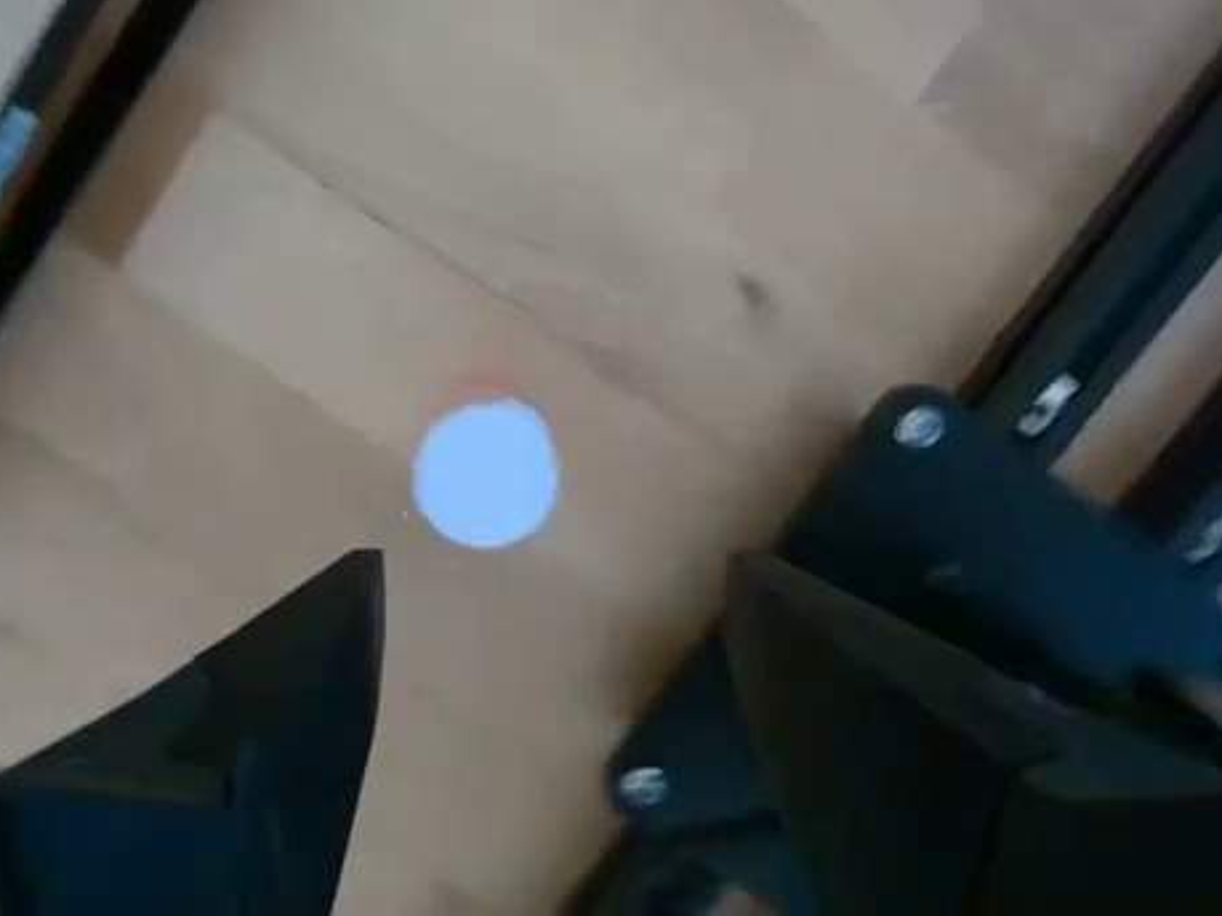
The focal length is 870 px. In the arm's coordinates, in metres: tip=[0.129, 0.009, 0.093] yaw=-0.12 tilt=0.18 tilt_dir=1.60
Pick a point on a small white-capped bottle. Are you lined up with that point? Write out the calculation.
Small white-capped bottle: at (491, 472)
Going straight down, the gripper lands at: (558, 482)
Gap right in the picture ≈ -0.012 m
Gap up in the picture ≈ 0.003 m
Picture right, in the arm's axes = (cos(yaw), sin(yaw)) = (cos(-0.12), sin(-0.12)) = (0.993, -0.120)
Picture up, in the arm's axes = (-sin(yaw), cos(yaw)) = (0.120, 0.993)
Move = gap right × picture right + gap up × picture up = -0.012 × (0.993, -0.120) + 0.003 × (0.120, 0.993) = (-0.012, 0.004) m
Target = tip + move = (0.129, 0.009) + (-0.012, 0.004) = (0.117, 0.013) m
Distance to move = √((-0.012)² + 0.004²) = 0.013 m
Lined up (within 0.02 m)? 0.013 < 0.02, so yes
